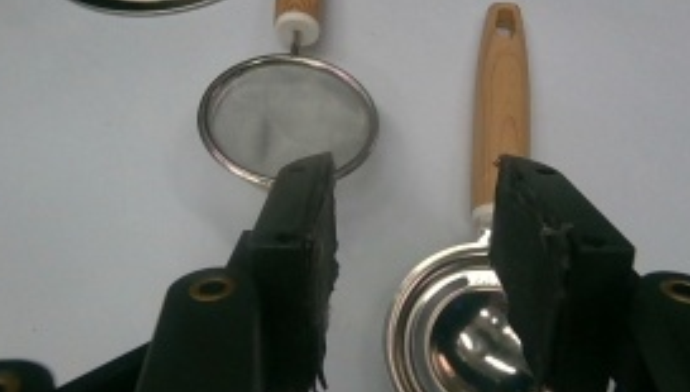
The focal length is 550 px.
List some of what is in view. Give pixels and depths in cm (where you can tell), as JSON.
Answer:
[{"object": "ladle", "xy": [496, 317]}, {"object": "sieve", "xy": [289, 112], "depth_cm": 24.0}]

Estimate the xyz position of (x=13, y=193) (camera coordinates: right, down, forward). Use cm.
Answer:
(-13.9, -0.1, 23.4)

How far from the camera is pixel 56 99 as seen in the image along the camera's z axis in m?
0.258

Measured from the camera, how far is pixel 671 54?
25.8 centimetres

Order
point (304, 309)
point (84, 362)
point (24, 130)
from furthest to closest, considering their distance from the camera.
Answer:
point (24, 130) → point (84, 362) → point (304, 309)

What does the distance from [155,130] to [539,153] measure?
0.557 feet

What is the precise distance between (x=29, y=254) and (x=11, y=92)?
89 mm

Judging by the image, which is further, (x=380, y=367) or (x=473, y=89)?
(x=473, y=89)

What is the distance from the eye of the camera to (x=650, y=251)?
21.1 cm

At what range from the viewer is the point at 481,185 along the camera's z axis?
20.9cm

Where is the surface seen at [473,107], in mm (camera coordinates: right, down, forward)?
(59, -40, 247)

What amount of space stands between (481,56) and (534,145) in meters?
0.047

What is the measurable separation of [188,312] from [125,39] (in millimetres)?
244

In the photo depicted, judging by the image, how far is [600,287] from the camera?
0.237 feet

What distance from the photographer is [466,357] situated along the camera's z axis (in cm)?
18.0

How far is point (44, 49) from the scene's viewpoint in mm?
274

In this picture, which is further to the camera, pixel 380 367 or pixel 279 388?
pixel 380 367

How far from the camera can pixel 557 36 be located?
26.6cm
